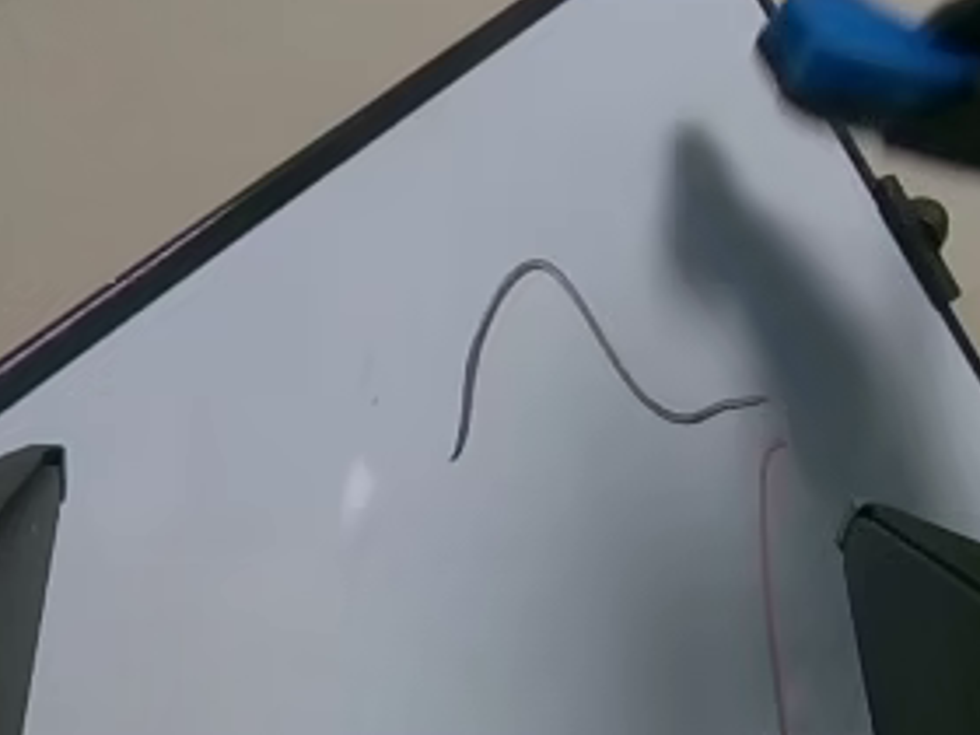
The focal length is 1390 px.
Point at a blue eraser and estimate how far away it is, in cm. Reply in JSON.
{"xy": [848, 64], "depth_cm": 25.4}
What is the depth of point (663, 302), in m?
0.223
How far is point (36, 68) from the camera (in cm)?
37.9
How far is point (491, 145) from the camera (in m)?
0.203
